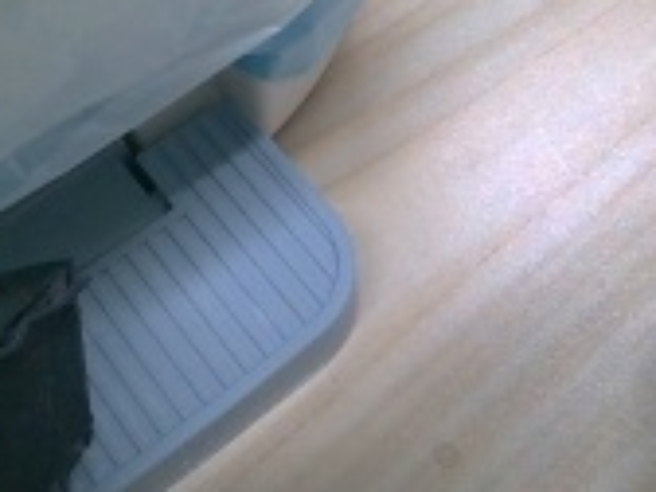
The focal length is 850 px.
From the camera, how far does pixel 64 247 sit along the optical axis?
5.19 inches

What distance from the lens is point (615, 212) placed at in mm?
135

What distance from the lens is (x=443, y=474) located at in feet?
0.388

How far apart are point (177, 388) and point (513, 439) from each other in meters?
0.048

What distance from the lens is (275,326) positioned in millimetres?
123

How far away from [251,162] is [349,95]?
26mm

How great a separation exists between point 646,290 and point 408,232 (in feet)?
0.124

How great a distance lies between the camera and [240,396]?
0.391 feet

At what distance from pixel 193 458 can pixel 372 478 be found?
2.6 centimetres

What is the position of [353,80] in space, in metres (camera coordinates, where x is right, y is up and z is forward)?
(0.005, 0.030, 0.154)

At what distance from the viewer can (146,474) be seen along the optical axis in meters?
0.116

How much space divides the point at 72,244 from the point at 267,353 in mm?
36

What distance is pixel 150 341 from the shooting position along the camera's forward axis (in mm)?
124

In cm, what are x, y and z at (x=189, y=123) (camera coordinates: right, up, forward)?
(-2.3, 2.0, 14.1)

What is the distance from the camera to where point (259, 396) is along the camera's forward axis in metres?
0.121

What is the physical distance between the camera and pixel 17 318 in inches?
3.34

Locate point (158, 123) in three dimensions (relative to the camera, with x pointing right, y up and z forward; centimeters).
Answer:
(-2.7, 2.0, 13.6)
